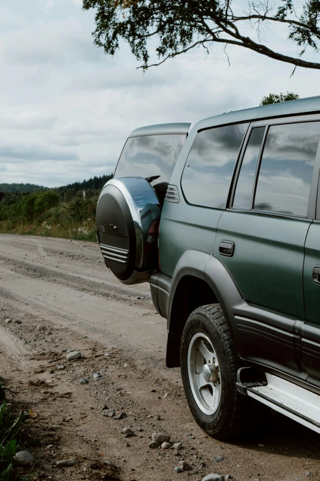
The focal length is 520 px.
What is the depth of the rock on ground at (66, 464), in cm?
333.8
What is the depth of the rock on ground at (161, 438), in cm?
369.9
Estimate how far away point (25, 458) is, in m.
3.305
